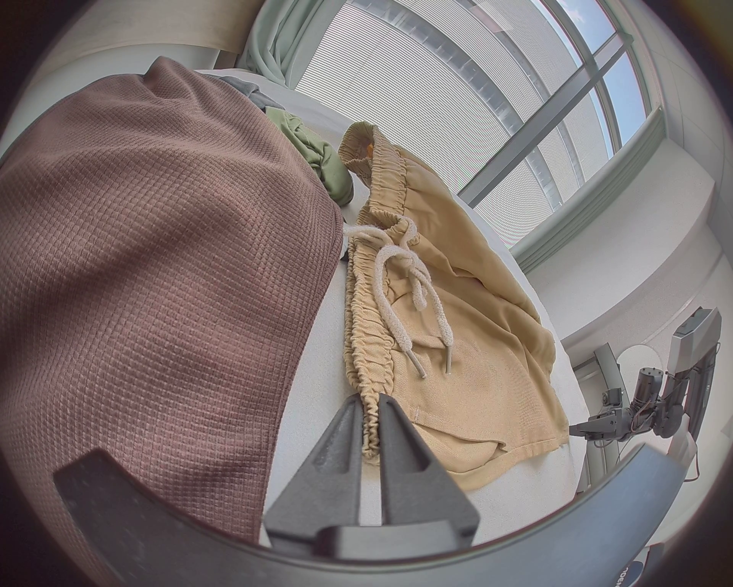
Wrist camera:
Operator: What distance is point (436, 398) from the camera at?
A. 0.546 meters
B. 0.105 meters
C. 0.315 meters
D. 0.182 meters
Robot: B. 0.105 meters
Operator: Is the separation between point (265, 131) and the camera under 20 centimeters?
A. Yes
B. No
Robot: A. Yes
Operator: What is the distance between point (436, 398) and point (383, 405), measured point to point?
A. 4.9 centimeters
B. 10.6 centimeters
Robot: A. 4.9 centimeters
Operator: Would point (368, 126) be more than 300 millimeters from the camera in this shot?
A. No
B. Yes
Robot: A. No
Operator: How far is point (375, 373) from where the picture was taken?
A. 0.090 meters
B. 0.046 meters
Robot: A. 0.090 meters
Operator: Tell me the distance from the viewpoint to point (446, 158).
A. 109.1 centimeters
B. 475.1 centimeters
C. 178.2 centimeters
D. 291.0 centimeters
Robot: A. 109.1 centimeters
